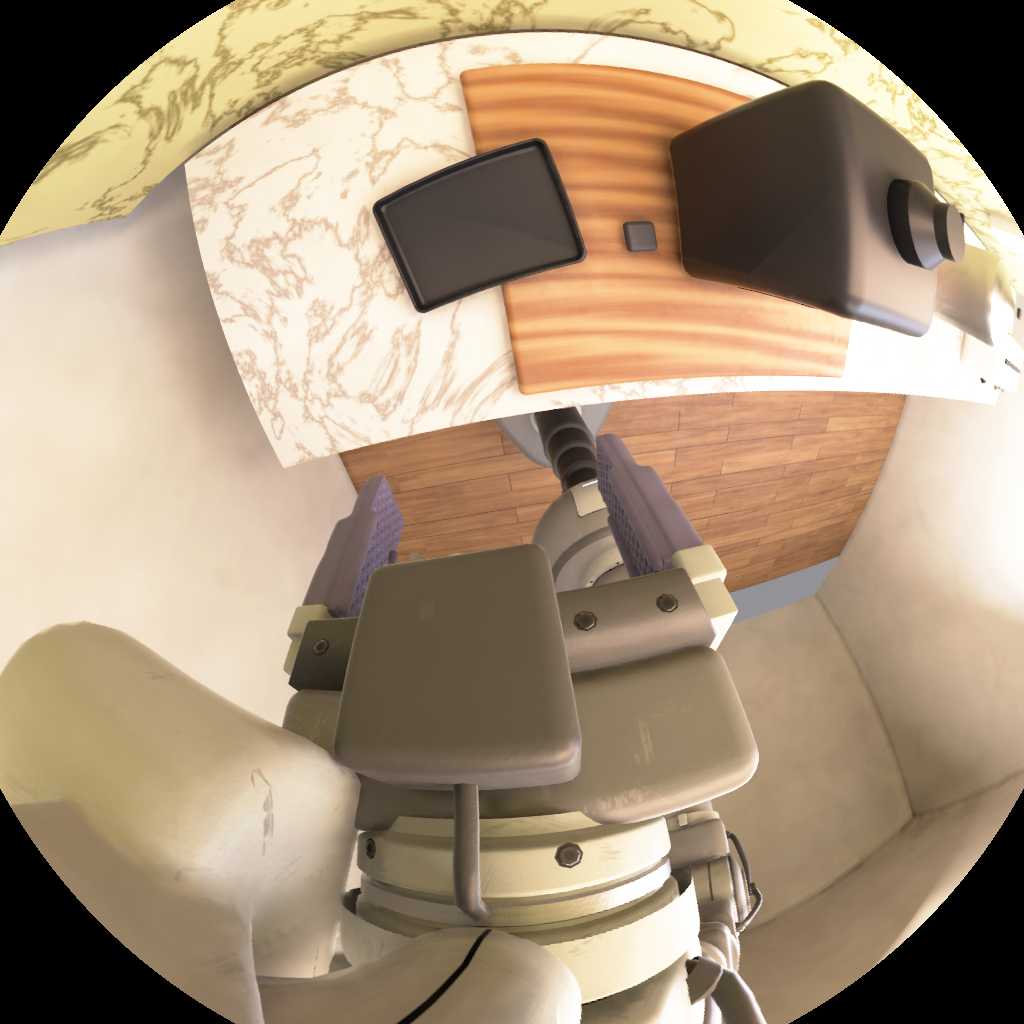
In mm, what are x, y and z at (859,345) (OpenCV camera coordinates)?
(845, -405, 479)

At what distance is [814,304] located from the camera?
20.3cm

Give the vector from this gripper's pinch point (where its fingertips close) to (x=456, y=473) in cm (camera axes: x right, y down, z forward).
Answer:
(-26.8, -17.7, 157.0)

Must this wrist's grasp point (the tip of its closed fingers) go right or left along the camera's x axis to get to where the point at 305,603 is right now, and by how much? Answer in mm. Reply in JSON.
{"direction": "left", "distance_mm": 57}

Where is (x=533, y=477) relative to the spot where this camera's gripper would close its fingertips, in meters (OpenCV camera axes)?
(0.118, -0.160, 1.613)

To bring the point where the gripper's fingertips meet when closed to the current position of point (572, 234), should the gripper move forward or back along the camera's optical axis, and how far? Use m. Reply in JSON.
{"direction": "forward", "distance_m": 0.218}

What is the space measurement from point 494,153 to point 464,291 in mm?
220

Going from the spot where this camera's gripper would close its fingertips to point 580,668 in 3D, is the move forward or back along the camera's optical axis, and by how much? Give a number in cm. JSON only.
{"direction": "back", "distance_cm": 9.8}

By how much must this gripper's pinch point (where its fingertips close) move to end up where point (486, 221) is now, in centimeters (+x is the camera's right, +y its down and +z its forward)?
(-2.7, -39.2, 21.5)

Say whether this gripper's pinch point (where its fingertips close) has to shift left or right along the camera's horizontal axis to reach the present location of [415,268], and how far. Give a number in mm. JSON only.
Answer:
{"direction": "left", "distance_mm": 135}

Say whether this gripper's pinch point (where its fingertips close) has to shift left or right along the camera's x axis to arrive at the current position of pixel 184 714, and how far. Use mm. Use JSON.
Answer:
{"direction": "left", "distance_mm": 23}

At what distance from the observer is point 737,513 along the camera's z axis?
2030 mm

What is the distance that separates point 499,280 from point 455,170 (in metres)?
0.188

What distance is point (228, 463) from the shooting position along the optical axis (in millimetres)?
841

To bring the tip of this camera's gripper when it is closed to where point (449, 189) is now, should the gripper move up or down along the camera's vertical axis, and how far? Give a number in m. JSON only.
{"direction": "up", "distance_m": 0.438}

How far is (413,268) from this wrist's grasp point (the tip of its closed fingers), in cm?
46.0

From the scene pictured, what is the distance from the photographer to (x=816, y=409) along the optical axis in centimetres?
153.3

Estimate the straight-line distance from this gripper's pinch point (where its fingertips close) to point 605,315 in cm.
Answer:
45.6

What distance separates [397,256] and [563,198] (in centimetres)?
25.0

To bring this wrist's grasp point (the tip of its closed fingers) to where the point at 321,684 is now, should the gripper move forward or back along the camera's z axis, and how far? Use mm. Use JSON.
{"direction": "back", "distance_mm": 95}
